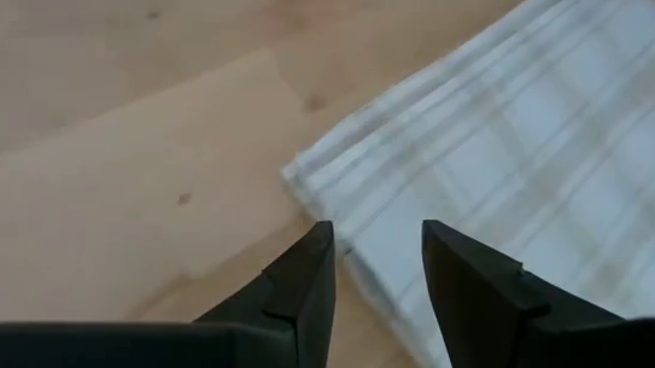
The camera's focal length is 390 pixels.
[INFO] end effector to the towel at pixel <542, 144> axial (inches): 7
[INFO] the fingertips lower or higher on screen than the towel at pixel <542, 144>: lower
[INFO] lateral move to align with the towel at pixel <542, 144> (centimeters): right 14
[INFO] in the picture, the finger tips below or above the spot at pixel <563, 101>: below
